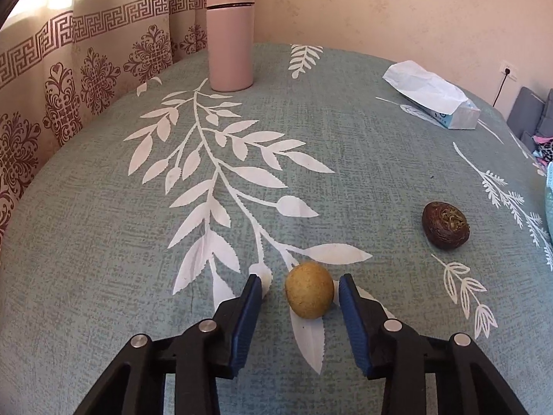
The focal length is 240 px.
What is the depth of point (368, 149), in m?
0.223
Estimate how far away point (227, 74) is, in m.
0.273
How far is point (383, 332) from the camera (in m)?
0.072
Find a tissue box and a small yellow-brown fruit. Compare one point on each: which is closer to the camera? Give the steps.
Tissue box: pixel (464, 116), depth ≈ 27.6 cm
Small yellow-brown fruit: pixel (310, 289), depth ≈ 10.8 cm
Depths: 10.8 < 27.6
Closer to the camera: small yellow-brown fruit
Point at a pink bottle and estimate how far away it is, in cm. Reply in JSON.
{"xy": [230, 50], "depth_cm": 24.6}
